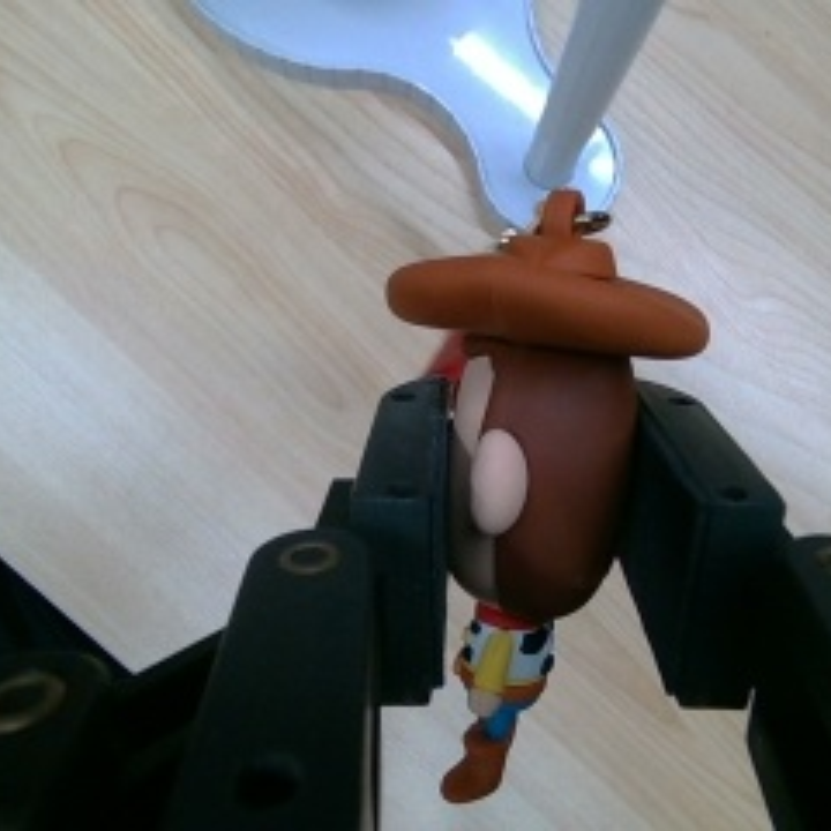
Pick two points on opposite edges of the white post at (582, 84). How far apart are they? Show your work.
Physical size ≈ 1.8 cm
Edges: (559, 73), (611, 99)
Apparent size = √((611 − 559)² + (99 − 73)²) = 58 px
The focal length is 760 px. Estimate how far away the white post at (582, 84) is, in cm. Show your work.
Distance = focal length × physical size / apparent size = 760 × 1.8 / 58 = 23.6 cm
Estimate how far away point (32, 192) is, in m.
0.301
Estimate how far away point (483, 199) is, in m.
0.313
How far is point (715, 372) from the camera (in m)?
0.320
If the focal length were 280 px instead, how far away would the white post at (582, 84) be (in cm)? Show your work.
Distance = focal length × physical size / apparent size = 280 × 1.8 / 58 = 8.7 cm
